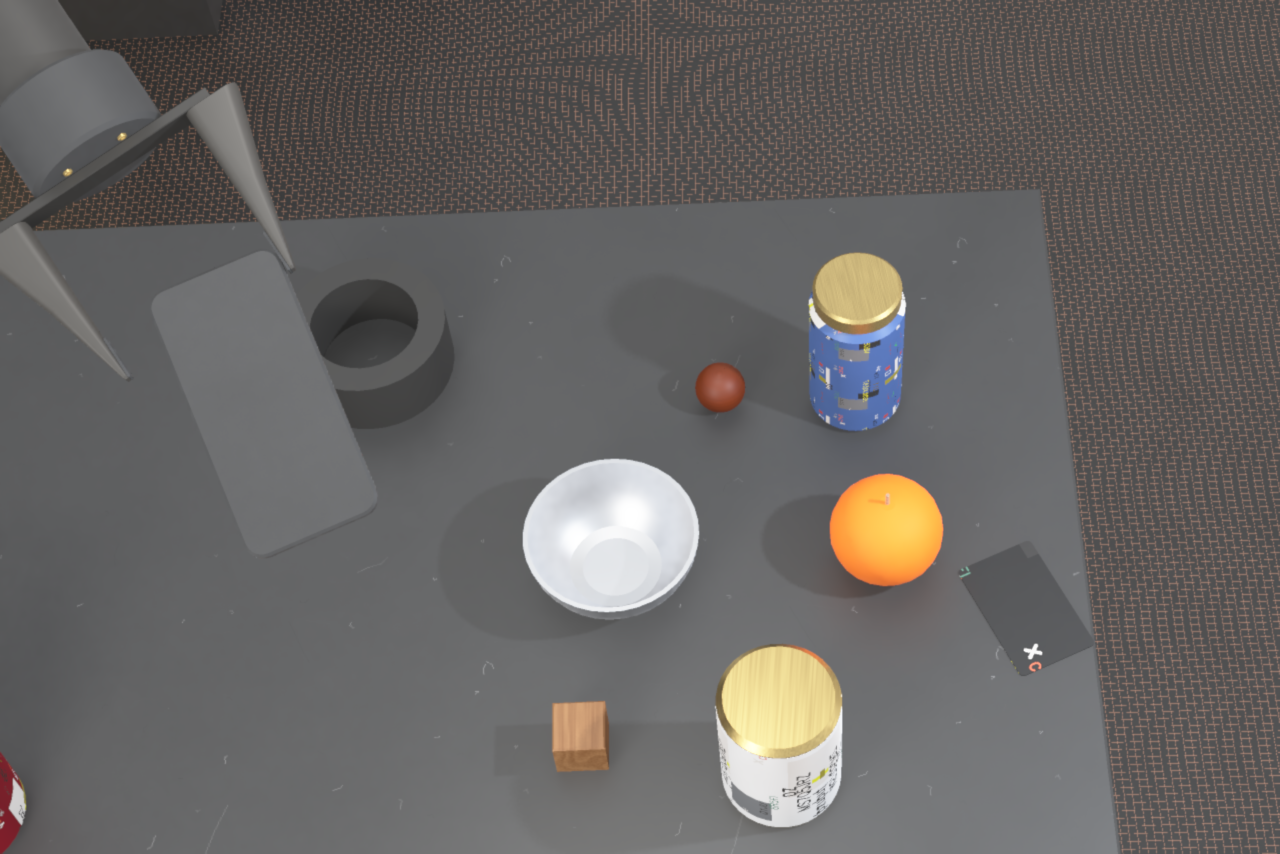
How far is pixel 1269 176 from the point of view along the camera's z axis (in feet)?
9.09

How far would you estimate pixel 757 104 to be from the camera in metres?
2.89

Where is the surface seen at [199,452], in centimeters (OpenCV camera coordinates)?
(-30.7, 1.8, 156.4)

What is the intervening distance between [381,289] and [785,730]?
477mm

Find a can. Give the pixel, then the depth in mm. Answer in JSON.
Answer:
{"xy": [780, 734], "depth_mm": 1296}

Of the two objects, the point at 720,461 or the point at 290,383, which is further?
the point at 720,461

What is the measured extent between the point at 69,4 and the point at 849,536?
1.89 m

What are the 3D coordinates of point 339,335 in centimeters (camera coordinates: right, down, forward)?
(-21.6, -6.6, 161.0)

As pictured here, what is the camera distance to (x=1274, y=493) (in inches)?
99.44

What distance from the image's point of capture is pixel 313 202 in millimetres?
2853

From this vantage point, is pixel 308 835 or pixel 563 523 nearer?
pixel 308 835

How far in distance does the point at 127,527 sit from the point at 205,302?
0.40 metres

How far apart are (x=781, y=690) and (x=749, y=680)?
0.065 feet

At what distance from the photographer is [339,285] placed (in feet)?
5.17

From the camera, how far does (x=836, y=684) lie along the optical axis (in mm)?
1314

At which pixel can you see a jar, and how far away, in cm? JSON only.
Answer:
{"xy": [856, 341], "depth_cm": 144.3}

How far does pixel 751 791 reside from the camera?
134.4 cm

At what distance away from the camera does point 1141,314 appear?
2671 mm

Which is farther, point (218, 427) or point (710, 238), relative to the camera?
point (710, 238)
